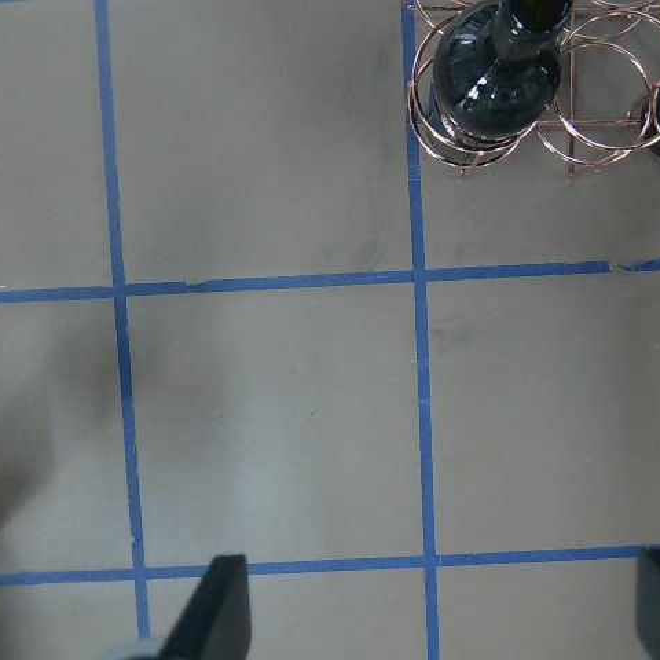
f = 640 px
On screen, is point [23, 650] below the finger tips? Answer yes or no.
Yes

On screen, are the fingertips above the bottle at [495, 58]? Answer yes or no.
No

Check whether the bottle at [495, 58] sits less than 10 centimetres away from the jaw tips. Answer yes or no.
No

